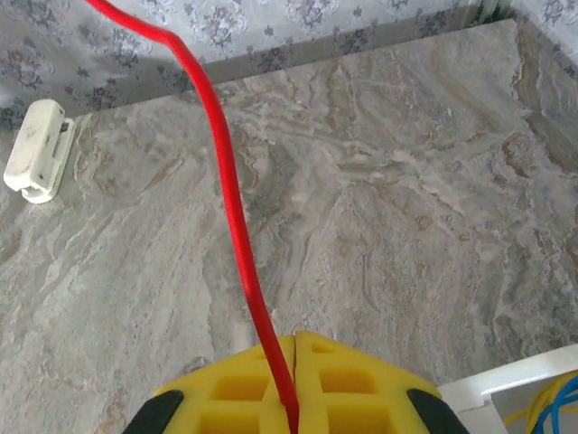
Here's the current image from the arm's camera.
From where the picture was taken, the spot at pixel <158, 122> is about 0.387 meters away.
As far as I can tell, the spot at pixel <550, 47> is 0.401 meters from the camera.
Between the spot at pixel <137, 196> and the spot at pixel <16, 70>, the one lying at greater depth is the spot at pixel <16, 70>.
Measured from the camera, the spot at pixel <317, 65> is 0.414 meters away.
The spot at pixel <174, 147> has a depth from the camera of 0.366 meters.
distance from the spot at pixel <317, 65> to the spot at pixel <16, 70> is roughly 0.348 meters
